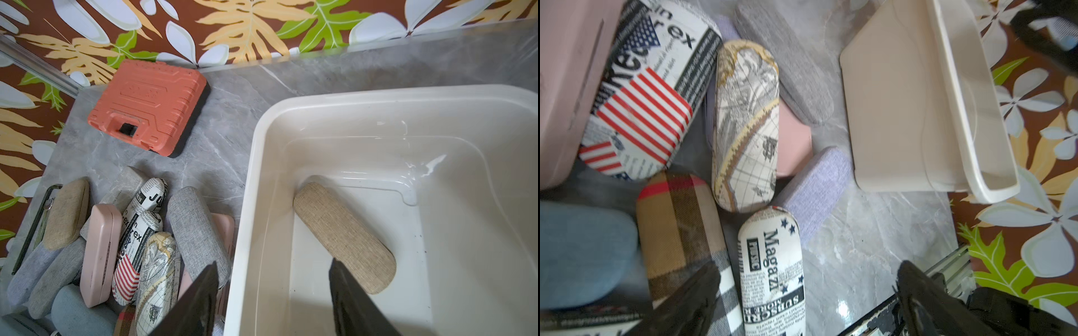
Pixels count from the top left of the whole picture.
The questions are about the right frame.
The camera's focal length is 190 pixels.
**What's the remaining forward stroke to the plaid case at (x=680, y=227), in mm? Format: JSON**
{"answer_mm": 56}

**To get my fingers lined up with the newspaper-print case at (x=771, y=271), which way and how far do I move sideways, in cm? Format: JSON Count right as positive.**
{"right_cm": -3.2}

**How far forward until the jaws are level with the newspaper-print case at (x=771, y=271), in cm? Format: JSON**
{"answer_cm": 4.8}

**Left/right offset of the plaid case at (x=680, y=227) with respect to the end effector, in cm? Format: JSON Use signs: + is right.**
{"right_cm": -10.6}

